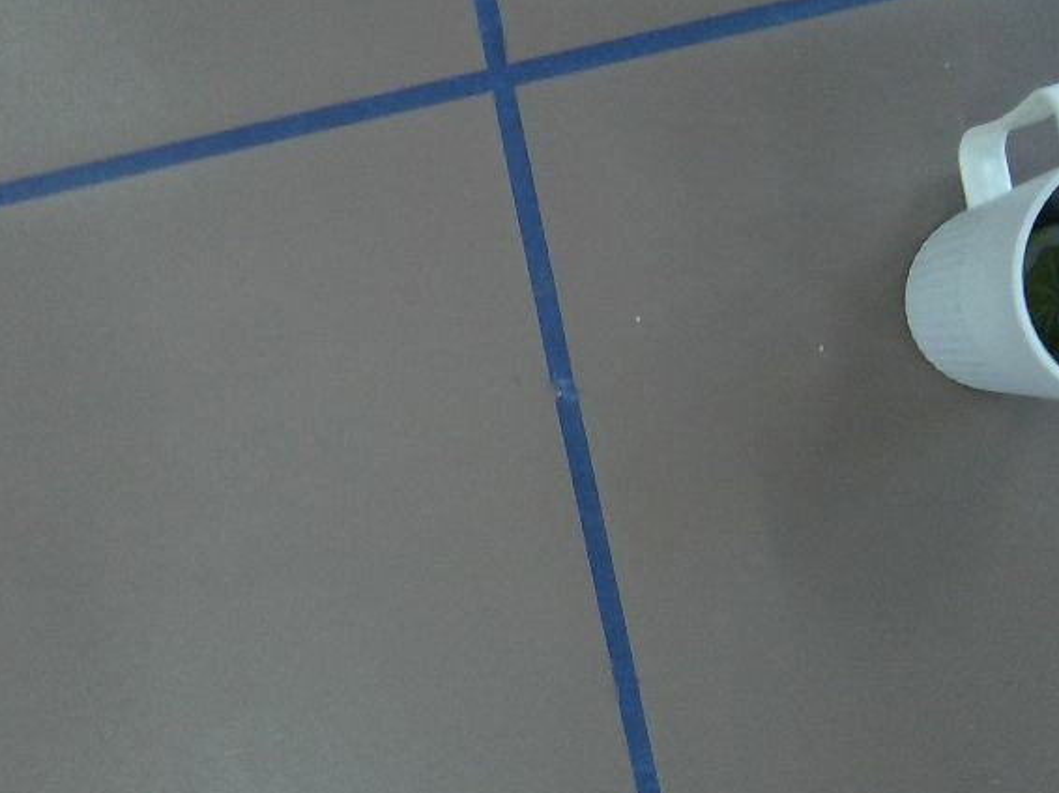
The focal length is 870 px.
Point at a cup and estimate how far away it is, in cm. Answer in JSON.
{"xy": [970, 283], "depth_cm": 30.8}
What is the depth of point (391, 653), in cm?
38.0
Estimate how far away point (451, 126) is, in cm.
37.8
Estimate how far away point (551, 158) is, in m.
0.376
